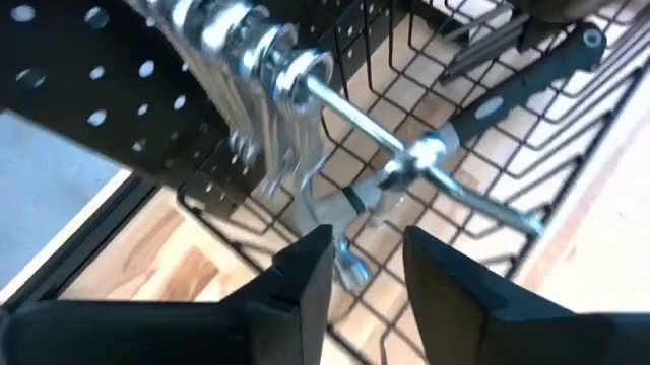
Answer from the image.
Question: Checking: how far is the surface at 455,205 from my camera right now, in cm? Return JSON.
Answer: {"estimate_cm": 29}

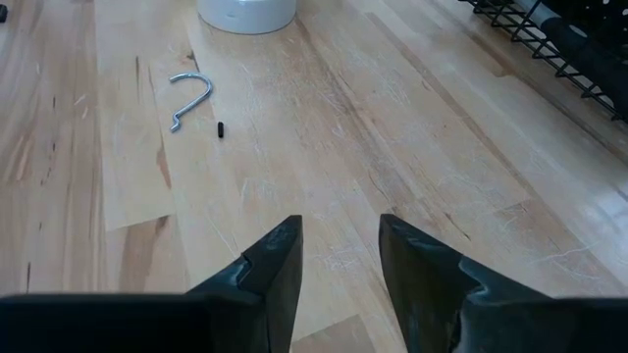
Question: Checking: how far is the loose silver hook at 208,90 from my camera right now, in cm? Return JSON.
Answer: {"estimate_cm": 29}

